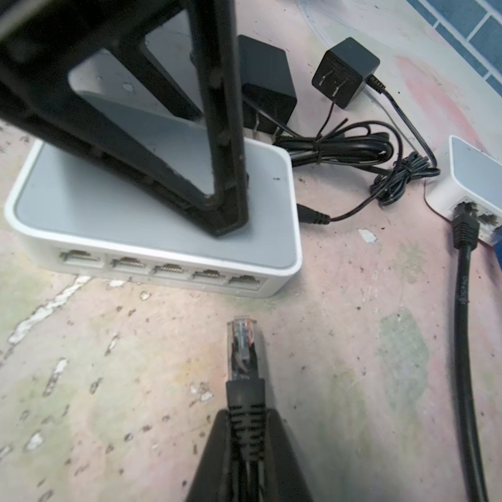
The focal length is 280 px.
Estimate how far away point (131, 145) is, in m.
0.080
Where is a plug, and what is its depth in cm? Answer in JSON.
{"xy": [347, 67], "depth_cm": 21.3}
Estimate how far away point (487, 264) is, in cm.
20.0
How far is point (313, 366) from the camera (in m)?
0.121
